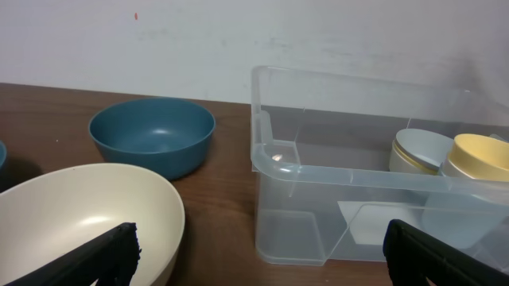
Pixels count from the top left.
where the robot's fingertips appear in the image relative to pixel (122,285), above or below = above
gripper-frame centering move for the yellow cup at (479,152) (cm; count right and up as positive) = 23.4, -5.4
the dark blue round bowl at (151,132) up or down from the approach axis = down
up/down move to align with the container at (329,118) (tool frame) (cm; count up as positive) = -9.0
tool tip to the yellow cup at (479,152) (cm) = 29.2
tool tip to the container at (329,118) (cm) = 39.2
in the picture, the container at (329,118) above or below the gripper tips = above
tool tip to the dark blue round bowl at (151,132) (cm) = 38.8
